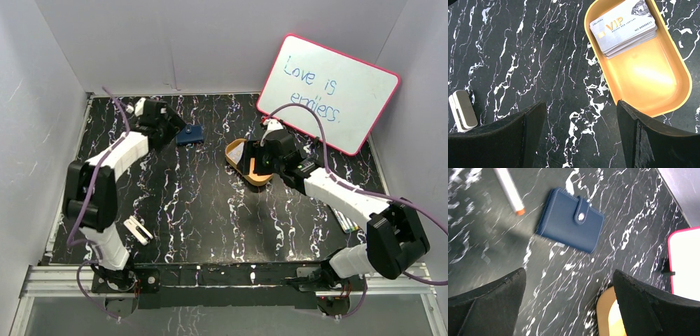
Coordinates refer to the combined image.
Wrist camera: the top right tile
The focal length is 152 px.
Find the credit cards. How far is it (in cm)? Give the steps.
Location: (624, 27)
Edges: (597, 41), (650, 13)
Size in the image = sqrt((650 - 597)**2 + (41 - 13)**2) = 60 px
Real size ~ 8.5 cm
Depth = focal length * real size / size in the image = 152 * 8.5 / 60 = 21.5 cm
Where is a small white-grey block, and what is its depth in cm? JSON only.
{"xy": [463, 110], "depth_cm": 37.5}
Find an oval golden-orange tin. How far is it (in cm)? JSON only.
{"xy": [649, 77], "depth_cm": 23.7}
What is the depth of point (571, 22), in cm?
29.2
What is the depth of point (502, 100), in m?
0.359
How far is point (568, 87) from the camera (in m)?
0.295
